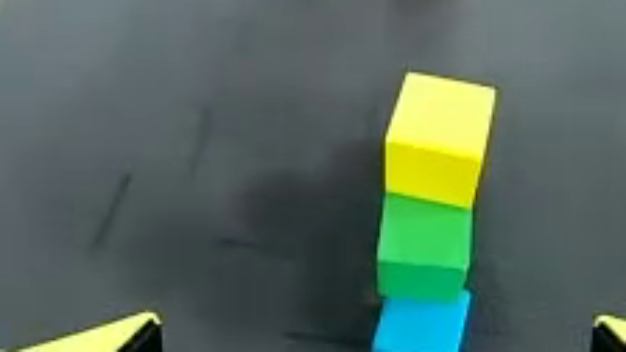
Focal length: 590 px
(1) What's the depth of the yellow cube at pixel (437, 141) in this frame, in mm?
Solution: 180mm
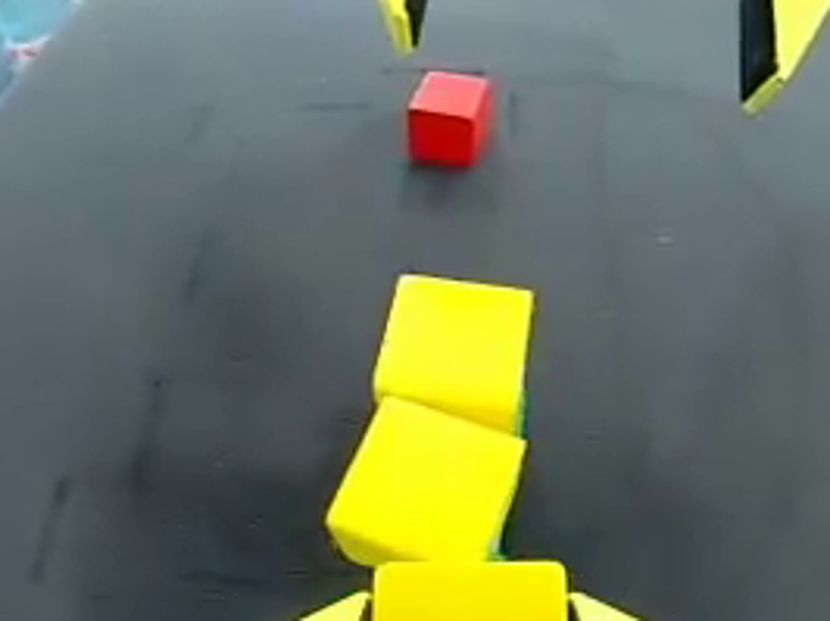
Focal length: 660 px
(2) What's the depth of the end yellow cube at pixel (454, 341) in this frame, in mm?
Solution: 144mm
